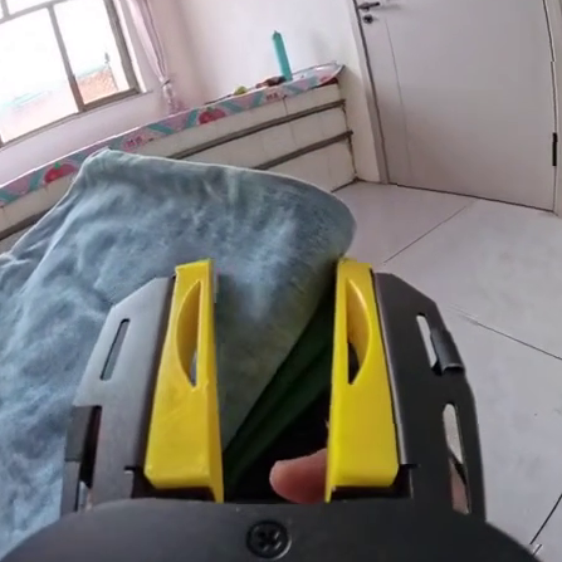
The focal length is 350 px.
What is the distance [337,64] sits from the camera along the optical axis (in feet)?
6.32

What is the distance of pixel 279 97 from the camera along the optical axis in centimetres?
181.9

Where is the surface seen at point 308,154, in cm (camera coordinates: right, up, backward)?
(16.7, 76.7, -204.7)

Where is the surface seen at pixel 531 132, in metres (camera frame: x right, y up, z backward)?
(1.096, 0.639, -1.231)

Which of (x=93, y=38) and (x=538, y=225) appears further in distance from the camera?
(x=93, y=38)

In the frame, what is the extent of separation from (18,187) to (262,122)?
4.190ft

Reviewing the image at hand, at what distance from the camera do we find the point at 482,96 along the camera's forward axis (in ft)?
4.39

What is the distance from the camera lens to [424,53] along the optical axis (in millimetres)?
1448

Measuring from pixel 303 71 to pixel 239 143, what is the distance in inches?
32.99

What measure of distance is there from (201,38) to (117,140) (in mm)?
2364

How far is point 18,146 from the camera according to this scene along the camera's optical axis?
2.72 m

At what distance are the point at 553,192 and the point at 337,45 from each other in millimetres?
1480

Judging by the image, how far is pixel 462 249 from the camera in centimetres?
127.5

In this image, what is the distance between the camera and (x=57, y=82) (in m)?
2.84

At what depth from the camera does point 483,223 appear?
4.593 ft

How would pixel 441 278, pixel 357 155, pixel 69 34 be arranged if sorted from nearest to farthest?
1. pixel 441 278
2. pixel 357 155
3. pixel 69 34

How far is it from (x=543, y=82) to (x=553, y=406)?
4.143 feet

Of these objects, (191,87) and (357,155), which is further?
(191,87)

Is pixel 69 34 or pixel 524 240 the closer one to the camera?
pixel 524 240

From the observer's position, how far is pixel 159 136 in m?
1.55

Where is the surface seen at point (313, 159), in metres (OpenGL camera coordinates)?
(0.200, 0.747, -2.080)

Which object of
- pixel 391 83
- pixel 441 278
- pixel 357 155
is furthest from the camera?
pixel 357 155

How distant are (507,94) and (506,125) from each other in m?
0.14
